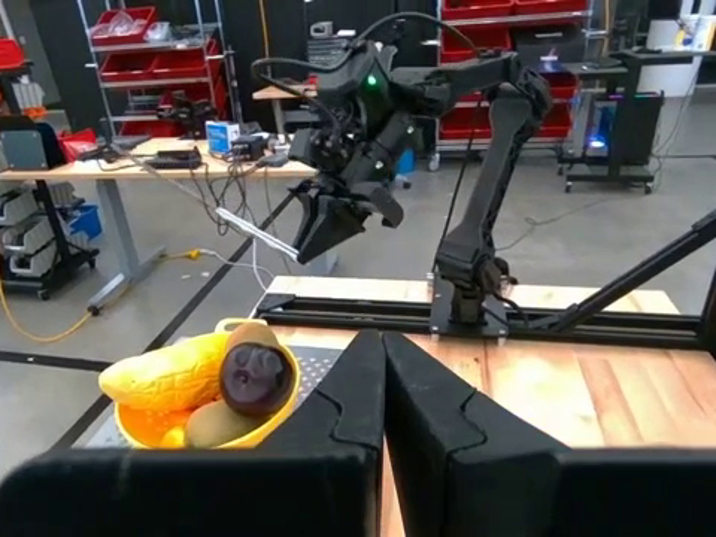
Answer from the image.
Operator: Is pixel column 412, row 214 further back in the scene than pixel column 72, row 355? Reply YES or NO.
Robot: YES
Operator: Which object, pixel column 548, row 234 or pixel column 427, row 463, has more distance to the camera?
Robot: pixel column 548, row 234
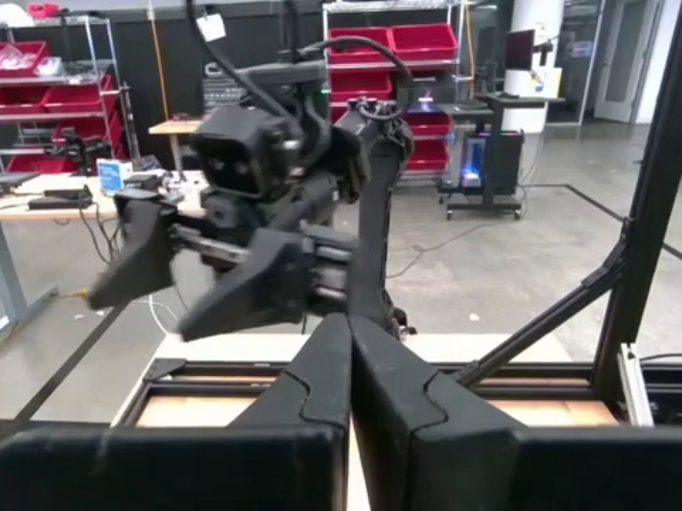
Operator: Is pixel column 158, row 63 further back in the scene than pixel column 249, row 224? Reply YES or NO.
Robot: YES
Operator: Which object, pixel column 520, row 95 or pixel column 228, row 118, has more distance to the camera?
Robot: pixel column 520, row 95
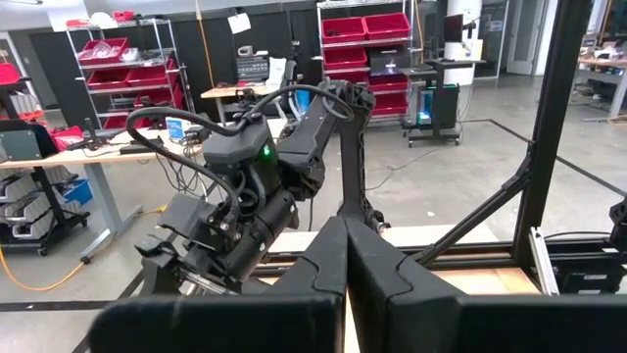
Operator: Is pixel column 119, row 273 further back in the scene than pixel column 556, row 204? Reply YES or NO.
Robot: NO
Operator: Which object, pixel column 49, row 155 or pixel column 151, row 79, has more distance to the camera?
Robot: pixel column 151, row 79
